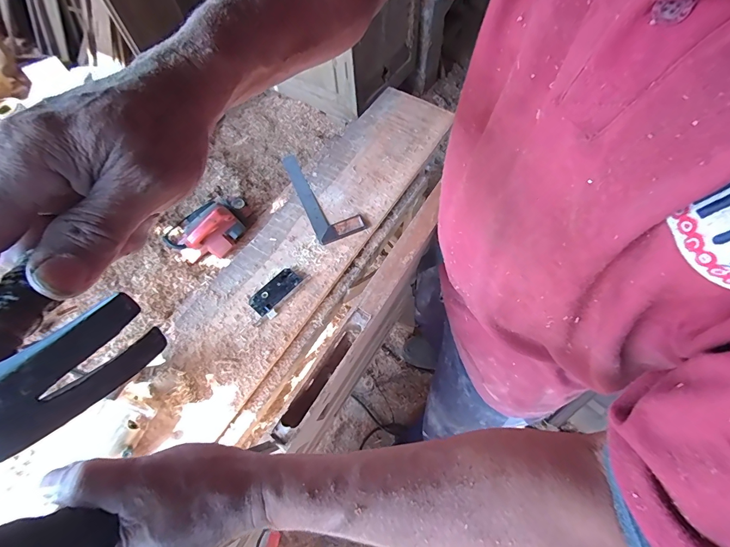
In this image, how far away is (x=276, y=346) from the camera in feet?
2.611

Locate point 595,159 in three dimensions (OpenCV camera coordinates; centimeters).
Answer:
(12.7, -6.3, 20.1)

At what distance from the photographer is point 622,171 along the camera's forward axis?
18.7cm

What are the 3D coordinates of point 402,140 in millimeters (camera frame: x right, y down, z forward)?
(108, -382, 1050)

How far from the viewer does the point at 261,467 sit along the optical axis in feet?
0.737

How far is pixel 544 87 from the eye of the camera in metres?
0.227

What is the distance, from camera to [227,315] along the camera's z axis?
82.8 cm

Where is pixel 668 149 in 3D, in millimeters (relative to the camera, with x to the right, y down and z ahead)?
(133, -54, 160)

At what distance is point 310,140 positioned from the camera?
5.038 feet

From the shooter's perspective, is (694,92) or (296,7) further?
(296,7)

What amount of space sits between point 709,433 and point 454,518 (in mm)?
134

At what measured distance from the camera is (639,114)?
0.567 feet

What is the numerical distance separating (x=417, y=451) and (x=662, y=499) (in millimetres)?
129

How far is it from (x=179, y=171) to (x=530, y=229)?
229mm

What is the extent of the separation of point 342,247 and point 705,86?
777mm

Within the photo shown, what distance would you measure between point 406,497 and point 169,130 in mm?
234

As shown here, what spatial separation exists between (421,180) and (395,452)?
0.865 m

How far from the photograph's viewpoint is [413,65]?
1.697m

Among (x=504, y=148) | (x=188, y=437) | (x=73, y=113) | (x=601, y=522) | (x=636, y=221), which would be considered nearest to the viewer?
(x=73, y=113)

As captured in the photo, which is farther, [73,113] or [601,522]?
[601,522]

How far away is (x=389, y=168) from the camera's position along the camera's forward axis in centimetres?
100.1

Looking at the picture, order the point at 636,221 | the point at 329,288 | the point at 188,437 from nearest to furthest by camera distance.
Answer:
the point at 636,221 < the point at 188,437 < the point at 329,288

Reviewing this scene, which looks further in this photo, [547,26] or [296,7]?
[296,7]
